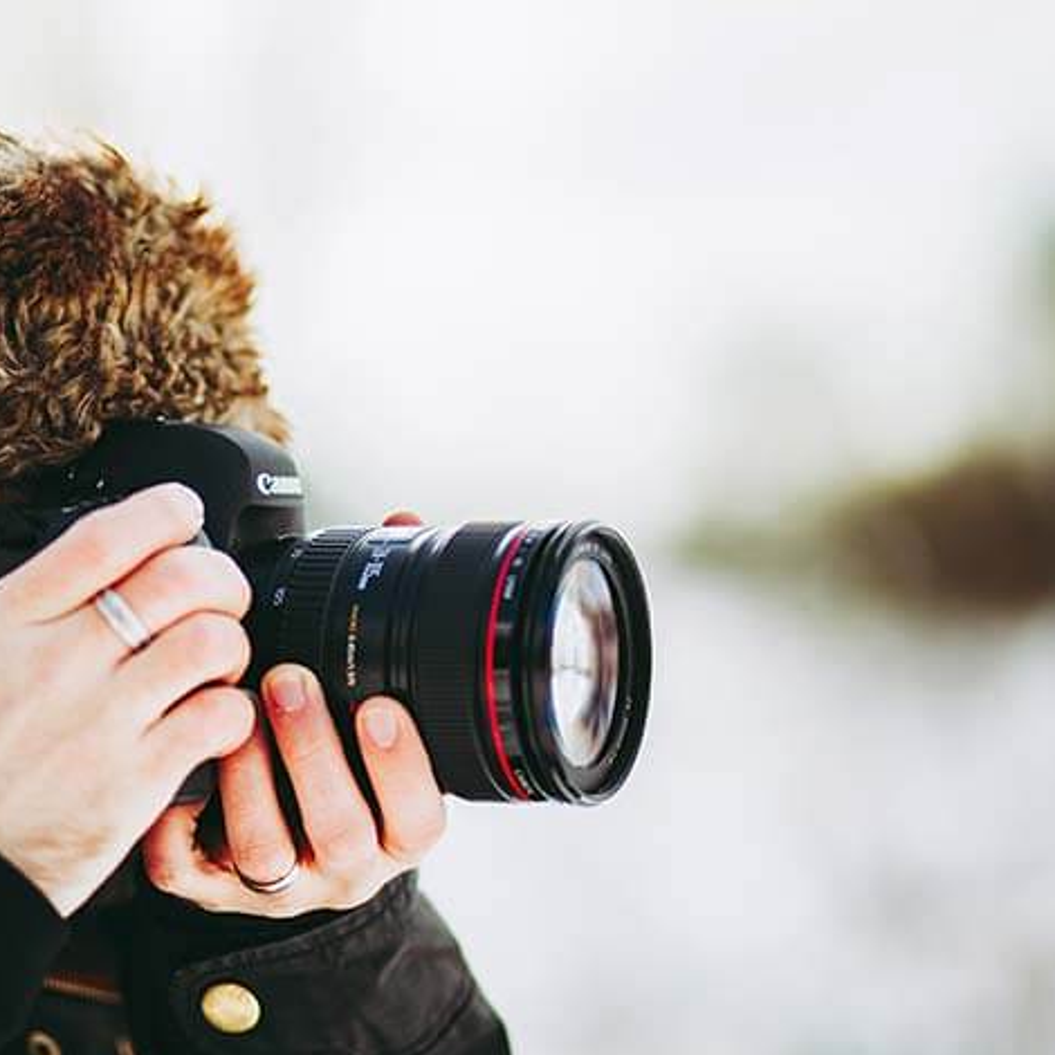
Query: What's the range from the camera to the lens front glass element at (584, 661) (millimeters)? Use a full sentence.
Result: The lens front glass element at (584, 661) sits 733 millimeters from the camera.
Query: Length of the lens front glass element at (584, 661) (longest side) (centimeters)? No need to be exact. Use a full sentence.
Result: In the real world, the longest dimension of the lens front glass element at (584, 661) is about 6 centimeters.
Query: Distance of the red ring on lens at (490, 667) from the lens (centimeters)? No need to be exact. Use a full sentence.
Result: Seen from the camera, the red ring on lens at (490, 667) lies at a depth of 70 centimeters.
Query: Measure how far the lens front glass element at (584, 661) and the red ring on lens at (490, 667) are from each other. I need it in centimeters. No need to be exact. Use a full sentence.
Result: A string stretched from the lens front glass element at (584, 661) to the red ring on lens at (490, 667) would measure 5 centimeters.
